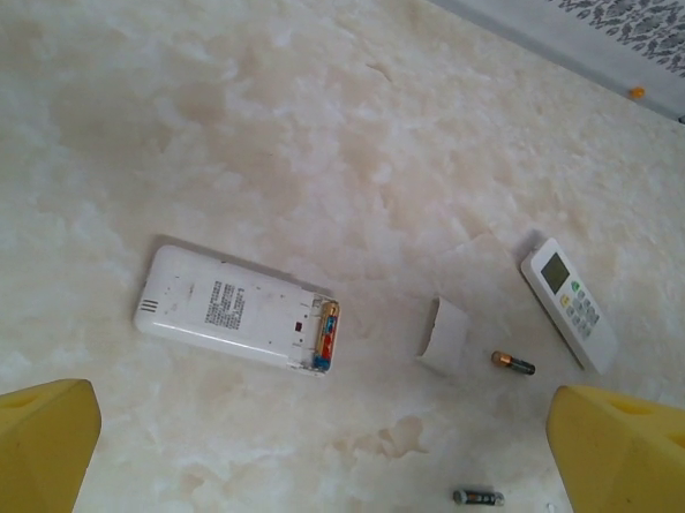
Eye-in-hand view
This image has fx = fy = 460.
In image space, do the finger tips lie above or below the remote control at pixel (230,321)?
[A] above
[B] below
[B]
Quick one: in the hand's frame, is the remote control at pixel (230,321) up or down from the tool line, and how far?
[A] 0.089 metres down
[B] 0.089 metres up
[A]
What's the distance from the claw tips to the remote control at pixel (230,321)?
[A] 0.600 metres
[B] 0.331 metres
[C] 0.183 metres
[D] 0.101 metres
[C]
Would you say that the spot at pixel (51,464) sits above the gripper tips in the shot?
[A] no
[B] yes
[A]
